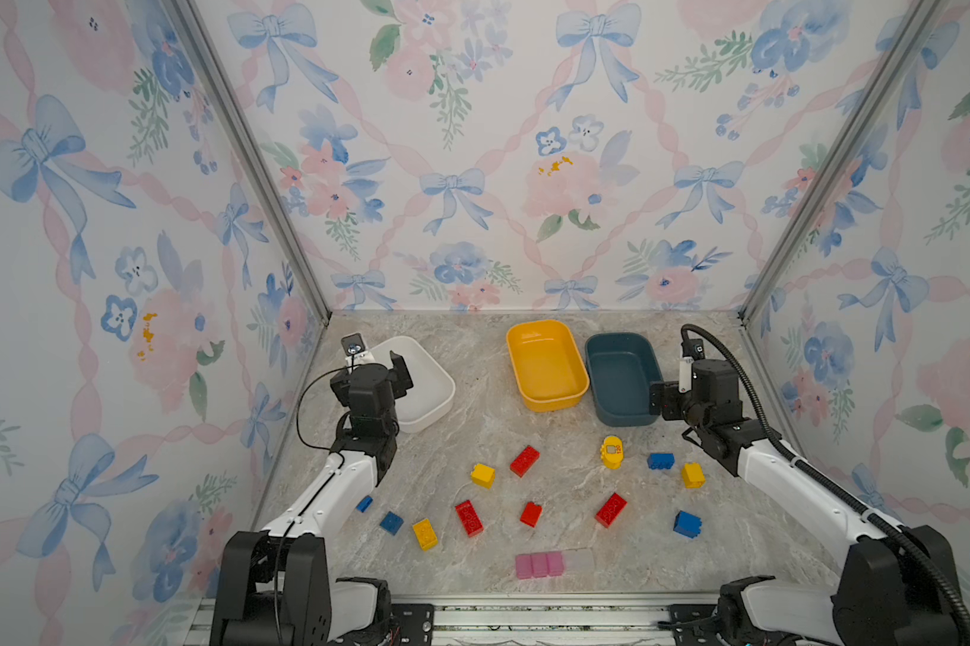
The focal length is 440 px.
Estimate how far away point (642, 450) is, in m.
0.97
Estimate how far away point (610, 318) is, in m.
1.23
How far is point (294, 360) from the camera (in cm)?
114.0
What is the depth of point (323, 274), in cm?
116.5
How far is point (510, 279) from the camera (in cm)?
118.8
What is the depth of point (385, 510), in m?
0.89
